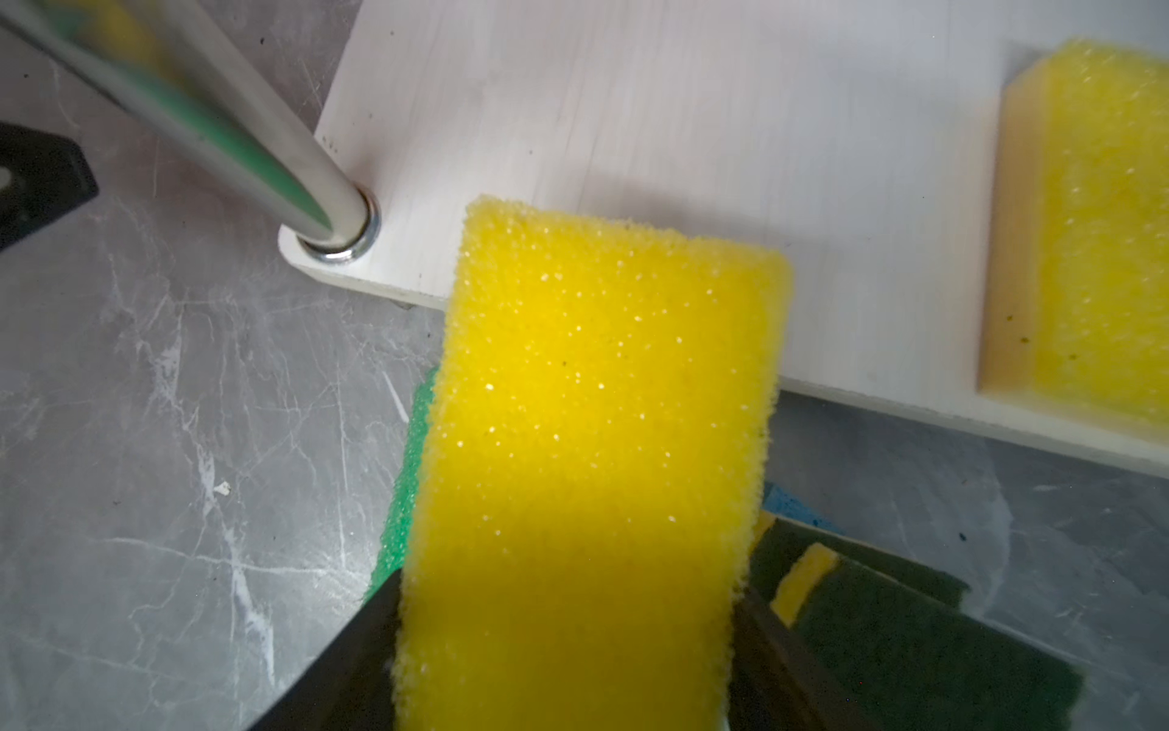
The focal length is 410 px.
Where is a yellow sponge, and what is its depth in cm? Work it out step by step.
Pixel: (586, 511)
Edge pixels: (422, 460), (755, 516)
Size in the image = √((755 − 422)² + (516 − 460)²) = 338 px
Actual size ≈ 6.7 cm
Depth = focal length × actual size / size in the image = 410 × 6.7 / 338 = 8.1 cm
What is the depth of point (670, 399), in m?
0.081
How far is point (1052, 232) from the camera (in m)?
0.127
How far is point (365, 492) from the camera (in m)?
0.197
